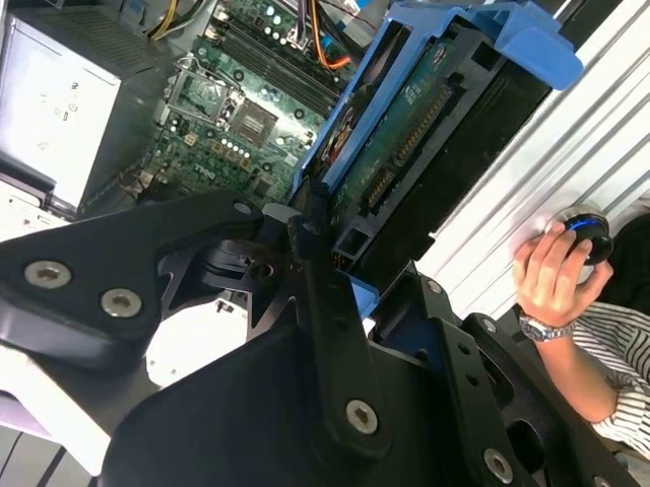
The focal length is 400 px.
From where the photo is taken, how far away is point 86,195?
14.29 inches

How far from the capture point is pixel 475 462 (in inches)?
2.68

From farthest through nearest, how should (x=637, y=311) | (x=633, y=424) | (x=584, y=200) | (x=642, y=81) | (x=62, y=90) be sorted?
(x=637, y=311)
(x=633, y=424)
(x=584, y=200)
(x=642, y=81)
(x=62, y=90)

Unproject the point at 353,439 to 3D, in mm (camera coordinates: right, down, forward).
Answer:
(5, 31, 61)

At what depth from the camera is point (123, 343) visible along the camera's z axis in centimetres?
6.5

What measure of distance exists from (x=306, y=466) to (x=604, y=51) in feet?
1.71

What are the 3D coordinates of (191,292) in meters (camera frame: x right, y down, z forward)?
(-0.034, 0.013, 0.103)

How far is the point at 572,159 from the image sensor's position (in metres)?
0.48

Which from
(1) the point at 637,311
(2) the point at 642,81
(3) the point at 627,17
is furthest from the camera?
(1) the point at 637,311

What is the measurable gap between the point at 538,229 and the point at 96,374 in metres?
0.57

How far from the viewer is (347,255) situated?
133 millimetres

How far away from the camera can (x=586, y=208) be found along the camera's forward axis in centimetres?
50.3

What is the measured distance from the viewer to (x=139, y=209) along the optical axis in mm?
92

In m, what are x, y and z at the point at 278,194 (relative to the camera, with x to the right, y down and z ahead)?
(-0.055, -0.057, 0.498)

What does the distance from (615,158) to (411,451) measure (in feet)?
1.78

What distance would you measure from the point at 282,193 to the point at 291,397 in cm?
43.6

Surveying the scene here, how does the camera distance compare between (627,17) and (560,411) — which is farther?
(627,17)

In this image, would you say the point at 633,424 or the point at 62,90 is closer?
the point at 62,90

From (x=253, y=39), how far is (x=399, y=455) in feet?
1.37

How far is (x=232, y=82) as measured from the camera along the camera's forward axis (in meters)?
0.43

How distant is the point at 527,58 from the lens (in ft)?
0.32

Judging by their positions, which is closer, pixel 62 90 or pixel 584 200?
pixel 62 90

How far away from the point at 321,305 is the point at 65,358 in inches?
1.86
